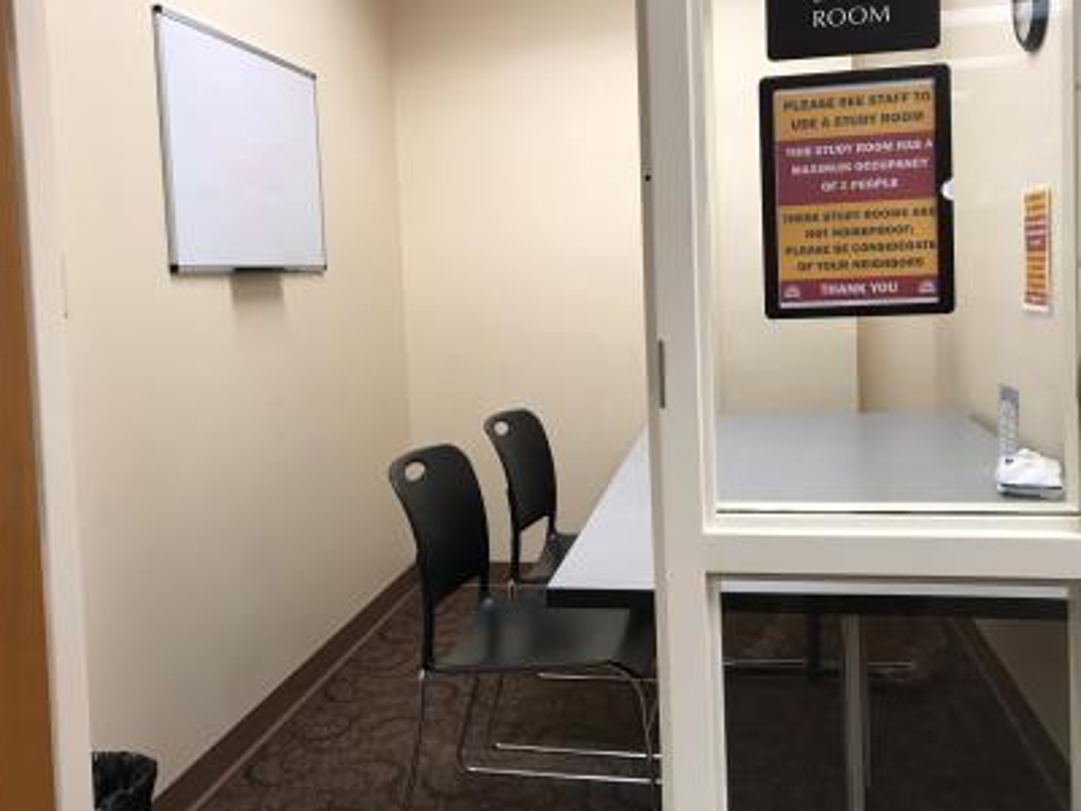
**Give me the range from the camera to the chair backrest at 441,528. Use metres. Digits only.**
2.80

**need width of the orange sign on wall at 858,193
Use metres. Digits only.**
0.24

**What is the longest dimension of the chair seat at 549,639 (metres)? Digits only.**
0.45

